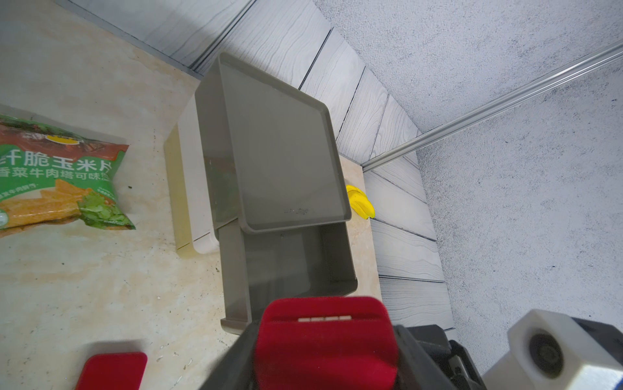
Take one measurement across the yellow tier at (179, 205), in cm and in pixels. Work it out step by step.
Actual size: about 18.7 cm
Edges: (169, 136), (187, 257)
Apparent size = sqrt((187 - 169)^2 + (257 - 136)^2) = 122 px
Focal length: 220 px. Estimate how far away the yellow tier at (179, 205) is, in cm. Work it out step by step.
Distance = focal length * actual size / apparent size = 220 * 18.7 / 122 = 33.7 cm
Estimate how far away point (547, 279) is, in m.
0.56
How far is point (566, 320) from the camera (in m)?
0.11
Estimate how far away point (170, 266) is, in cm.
34.3
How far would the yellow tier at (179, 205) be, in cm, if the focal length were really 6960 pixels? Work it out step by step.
Distance = focal length * actual size / apparent size = 6960 * 18.7 / 122 = 1066.8 cm
